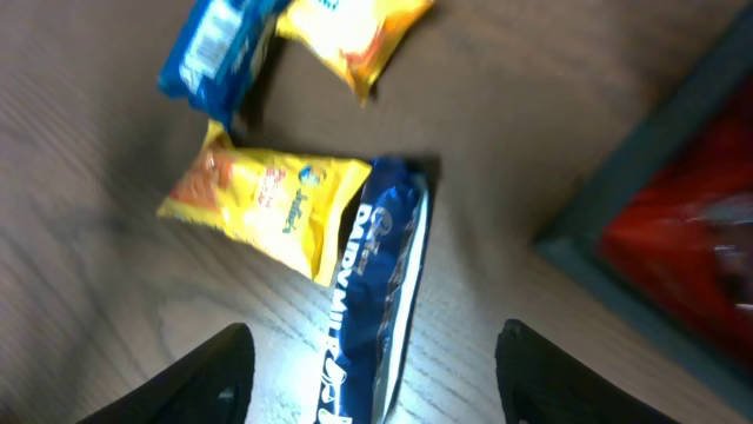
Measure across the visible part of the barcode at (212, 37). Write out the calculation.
True size ≈ 1.9 cm
Endpoints: (196, 29), (229, 45)
Apparent size = √((229 − 196)² + (45 − 29)²) = 37 px
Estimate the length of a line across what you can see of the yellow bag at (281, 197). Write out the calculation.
True size ≈ 8.5 cm
Endpoints: (195, 161), (339, 222)
Apparent size = √((339 − 195)² + (222 − 161)²) = 156 px
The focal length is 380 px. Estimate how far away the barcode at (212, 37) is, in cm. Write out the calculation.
Depth = focal length × true size ÷ apparent size = 380 × 1.9 ÷ 37 = 19.5 cm
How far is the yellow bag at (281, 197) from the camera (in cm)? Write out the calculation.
Depth = focal length × true size ÷ apparent size = 380 × 8.5 ÷ 156 = 20.7 cm
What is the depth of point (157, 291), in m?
0.240
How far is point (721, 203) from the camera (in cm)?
12.1
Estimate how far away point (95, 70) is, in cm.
27.3
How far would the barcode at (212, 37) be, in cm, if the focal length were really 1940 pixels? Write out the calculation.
Depth = focal length × true size ÷ apparent size = 1940 × 1.9 ÷ 37 = 99.6 cm
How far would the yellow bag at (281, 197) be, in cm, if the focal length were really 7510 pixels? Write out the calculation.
Depth = focal length × true size ÷ apparent size = 7510 × 8.5 ÷ 156 = 409.2 cm
